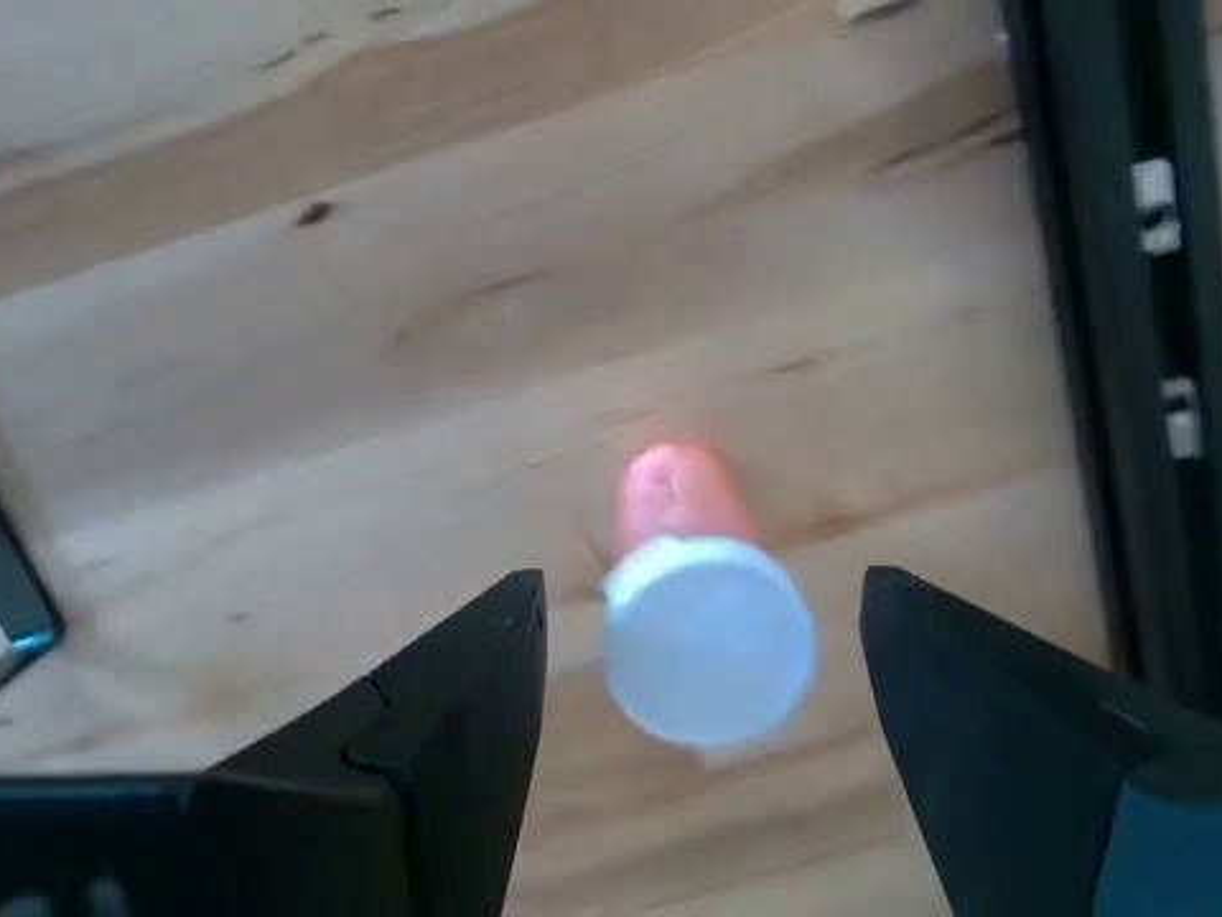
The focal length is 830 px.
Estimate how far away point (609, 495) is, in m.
0.164
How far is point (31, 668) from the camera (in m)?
0.169
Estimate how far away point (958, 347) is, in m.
0.157
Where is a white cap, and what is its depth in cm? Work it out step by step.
Pixel: (711, 627)
Endpoints: (607, 641), (813, 641)
Size in pixels = 813 − 607 = 206 px
True size ≈ 2.5 cm
Distance from the camera = focal length × true size ÷ size in pixels = 830 × 2.5 ÷ 206 = 10.1 cm
